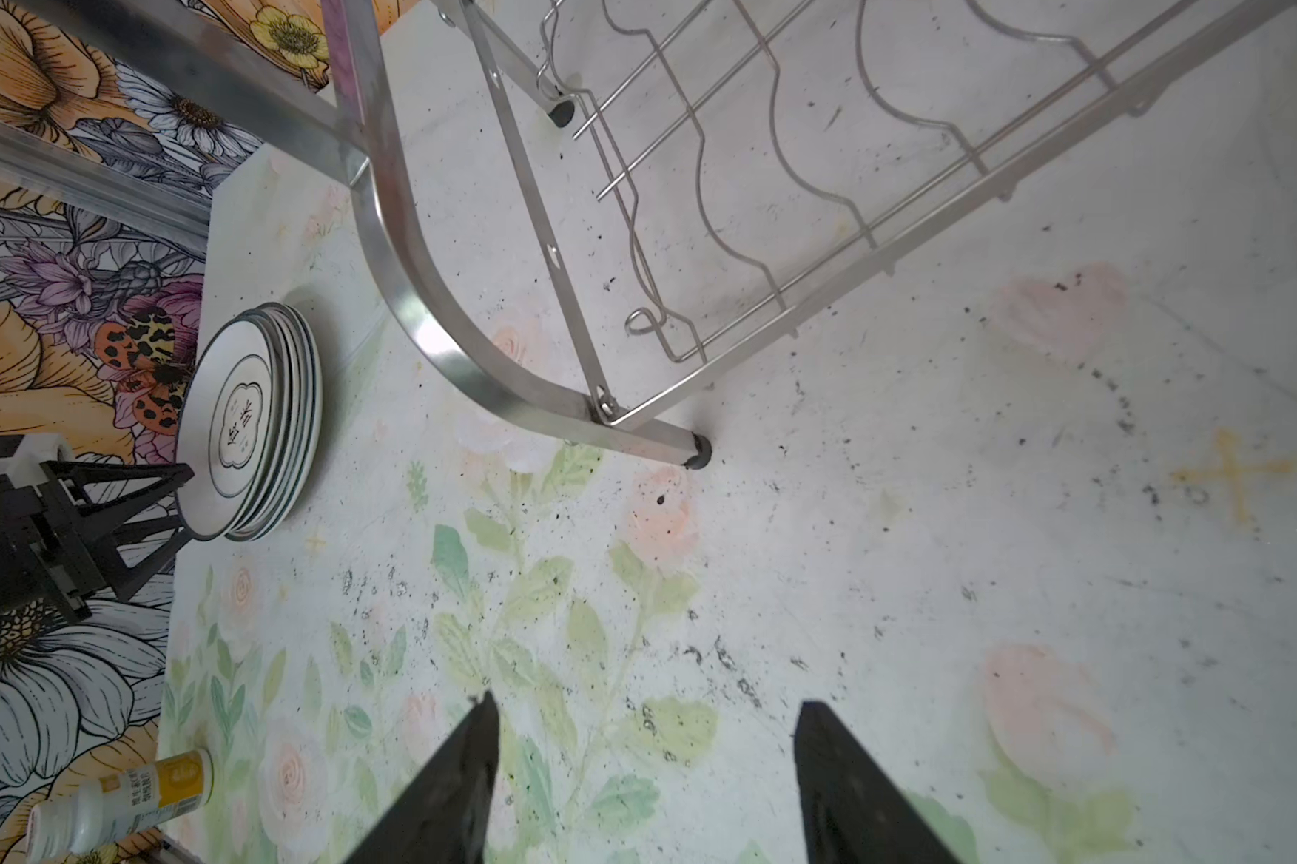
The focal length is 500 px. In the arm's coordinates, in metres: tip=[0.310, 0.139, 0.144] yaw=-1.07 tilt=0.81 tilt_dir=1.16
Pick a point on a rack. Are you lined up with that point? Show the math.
Rack: at (979, 153)
Where the gripper would land if it went straight down: (815, 615)
Offset right in the image ≈ 0.071 m
Offset up in the image ≈ 0.167 m
Image right, in the arm's axes = (cos(yaw), sin(yaw)) = (cos(-1.07), sin(-1.07)) = (0.480, -0.877)
Image up, in the arm's axes = (-sin(yaw), cos(yaw)) = (0.877, 0.480)
Move = offset right * image right + offset up * image up = 0.071 * (0.480, -0.877) + 0.167 * (0.877, 0.480) = (0.181, 0.018) m
Target = tip + move = (0.310, 0.139) + (0.181, 0.018) = (0.491, 0.157) m
Length of the move = sqrt(0.181^2 + 0.018^2) = 0.182 m
Lined up (within 0.02 m)? 0.182 >= 0.02, so no
